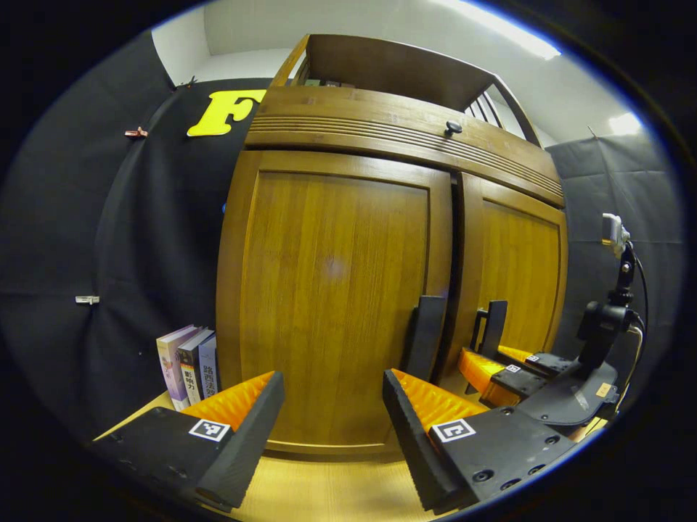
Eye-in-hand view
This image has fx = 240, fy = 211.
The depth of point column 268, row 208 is 0.256 m.
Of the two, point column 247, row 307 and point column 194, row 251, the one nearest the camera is point column 247, row 307.
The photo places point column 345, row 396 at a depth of 0.259 m.
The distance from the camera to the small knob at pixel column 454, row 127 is 0.263 m.
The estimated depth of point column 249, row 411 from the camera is 0.088 m.
